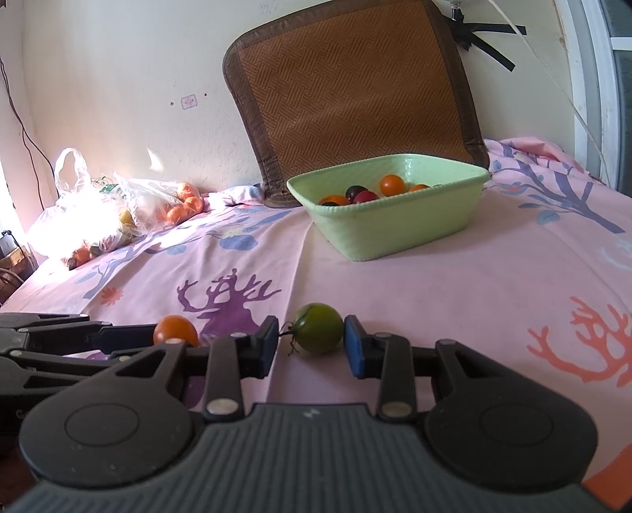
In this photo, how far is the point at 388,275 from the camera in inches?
8.27

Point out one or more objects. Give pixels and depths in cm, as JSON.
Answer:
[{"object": "pale green bowl", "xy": [395, 225], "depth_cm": 21.4}, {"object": "pink printed cloth", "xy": [494, 276], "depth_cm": 17.6}, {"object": "green tomato", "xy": [320, 328], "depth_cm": 13.6}]

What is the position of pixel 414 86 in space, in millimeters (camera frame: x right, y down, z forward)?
(164, -259, 384)

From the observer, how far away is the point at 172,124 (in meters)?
0.492

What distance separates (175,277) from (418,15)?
19.89 inches

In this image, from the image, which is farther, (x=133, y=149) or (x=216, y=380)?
(x=133, y=149)

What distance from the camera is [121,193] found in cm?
48.8

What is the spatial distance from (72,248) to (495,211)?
0.665 m

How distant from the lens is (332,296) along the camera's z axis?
203 mm

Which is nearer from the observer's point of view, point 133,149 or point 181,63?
point 181,63

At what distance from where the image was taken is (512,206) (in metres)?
0.262

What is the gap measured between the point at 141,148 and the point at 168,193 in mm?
146

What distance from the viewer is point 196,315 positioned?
8.49 inches

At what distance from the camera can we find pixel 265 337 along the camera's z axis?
0.356ft

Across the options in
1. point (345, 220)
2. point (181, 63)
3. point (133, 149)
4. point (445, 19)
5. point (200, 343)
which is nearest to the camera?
point (200, 343)

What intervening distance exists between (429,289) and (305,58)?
0.402 metres

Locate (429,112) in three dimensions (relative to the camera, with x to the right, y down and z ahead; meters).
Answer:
(0.190, -0.222, 0.398)

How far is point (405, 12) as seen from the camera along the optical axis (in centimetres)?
32.6
